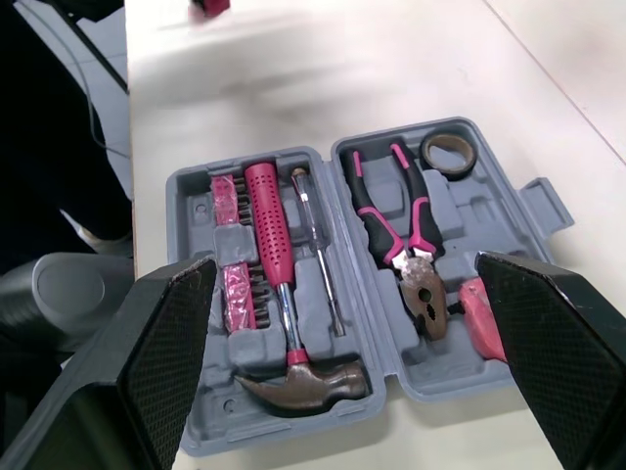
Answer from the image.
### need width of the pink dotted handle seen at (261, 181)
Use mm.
22 mm

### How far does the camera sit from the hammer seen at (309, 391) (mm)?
217 mm

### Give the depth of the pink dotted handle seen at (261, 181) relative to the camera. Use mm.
286 mm

